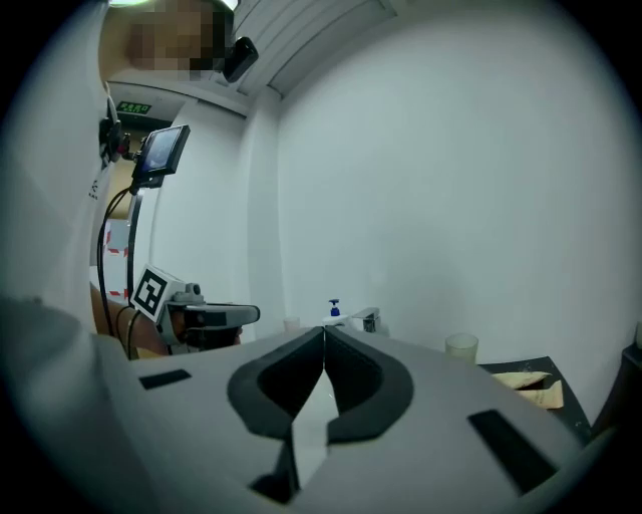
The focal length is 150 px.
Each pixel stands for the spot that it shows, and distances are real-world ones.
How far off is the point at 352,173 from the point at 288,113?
3.111 feet

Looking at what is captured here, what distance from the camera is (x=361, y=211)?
1.768ft

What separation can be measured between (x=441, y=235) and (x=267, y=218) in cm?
83.5

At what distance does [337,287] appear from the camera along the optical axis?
0.60m

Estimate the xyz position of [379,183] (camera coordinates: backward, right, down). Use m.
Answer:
(-0.490, 0.203, -0.244)

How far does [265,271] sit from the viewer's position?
78.9cm

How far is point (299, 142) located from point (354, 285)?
887 millimetres

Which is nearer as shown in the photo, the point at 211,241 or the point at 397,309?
the point at 397,309

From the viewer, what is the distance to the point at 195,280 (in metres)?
0.78

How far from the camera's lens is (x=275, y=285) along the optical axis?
81.3cm

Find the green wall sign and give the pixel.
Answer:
[133,107]

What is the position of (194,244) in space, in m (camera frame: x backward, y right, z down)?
(-0.800, -0.817, -0.051)

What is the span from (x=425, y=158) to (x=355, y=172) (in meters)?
0.26

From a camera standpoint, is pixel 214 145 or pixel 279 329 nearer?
pixel 279 329

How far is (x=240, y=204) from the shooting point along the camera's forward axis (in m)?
0.86

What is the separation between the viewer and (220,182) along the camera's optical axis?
949mm

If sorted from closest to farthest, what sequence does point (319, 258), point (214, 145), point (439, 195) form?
point (439, 195) < point (319, 258) < point (214, 145)

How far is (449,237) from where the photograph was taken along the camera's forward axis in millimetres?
342
